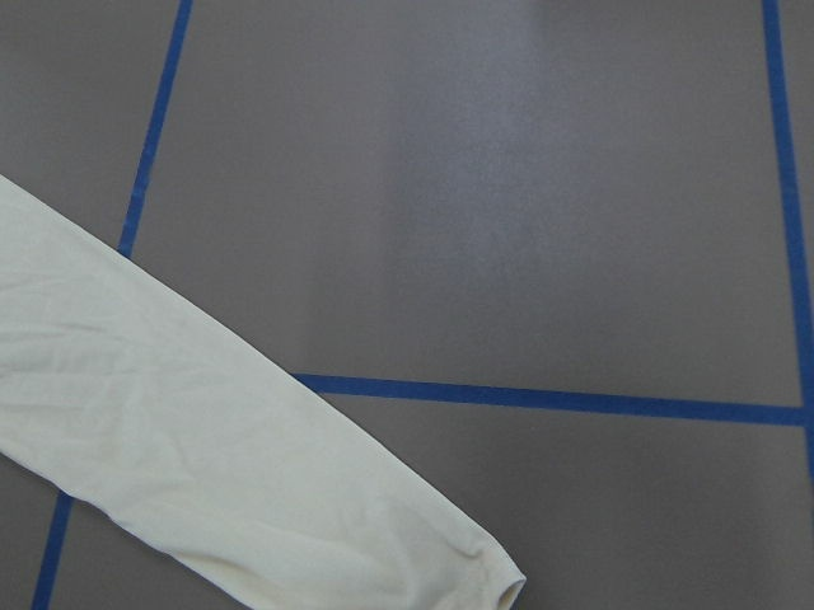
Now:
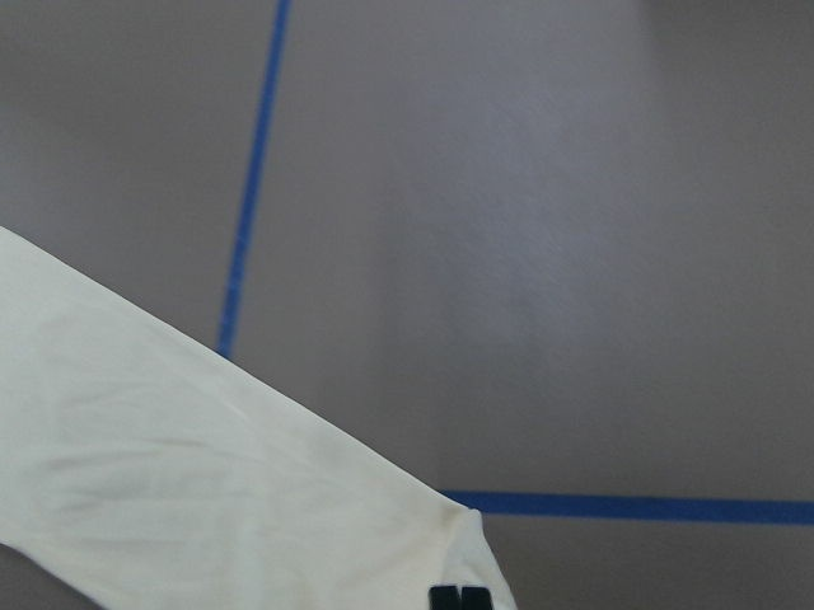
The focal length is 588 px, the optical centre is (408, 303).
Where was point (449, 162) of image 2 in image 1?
[340, 94]
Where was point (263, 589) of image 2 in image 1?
[143, 448]
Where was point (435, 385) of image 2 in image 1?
[304, 291]
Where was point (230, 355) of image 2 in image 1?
[131, 254]
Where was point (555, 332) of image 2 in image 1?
[410, 252]
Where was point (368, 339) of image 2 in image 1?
[251, 249]
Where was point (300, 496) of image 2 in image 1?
[180, 376]
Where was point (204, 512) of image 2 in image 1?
[98, 385]
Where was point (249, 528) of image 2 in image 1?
[136, 399]
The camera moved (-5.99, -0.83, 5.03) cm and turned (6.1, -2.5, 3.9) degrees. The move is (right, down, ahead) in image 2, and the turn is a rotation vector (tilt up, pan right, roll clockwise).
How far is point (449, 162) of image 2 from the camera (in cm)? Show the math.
In image 1: (340, 94)
Lens distortion: small
Corrected for the turn = (340, 94) rotated by (-6.1, 2.5, -3.9) degrees = (356, 167)
Shift in x = 356 - 449 = -93 px
Pixels from centre = 356 - 408 = -52 px
Depth = (focal length · move right - pixels from centre · move ahead) / shift = (588 · (-5.99) - (-52) · 5.03) / (-93) = (-3522.12 - (-261.56)) / (-93) = -3260.56 / (-93) = 35.1 cm
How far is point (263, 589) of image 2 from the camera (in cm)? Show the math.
In image 1: (143, 448)
Lens distortion: small
Corrected for the turn = (143, 448) rotated by (-6.1, 2.5, -3.9) degrees = (178, 530)
Shift in x = 178 - 263 = -85 px
Pixels from centre = 178 - 408 = -230 px
Depth = (focal length · move right - pixels from centre · move ahead) / shift = (588 · (-5.99) - (-230) · 5.03) / (-85) = (-3522.12 - (-1156.9)) / (-85) = -2365.22 / (-85) = 27.8 cm
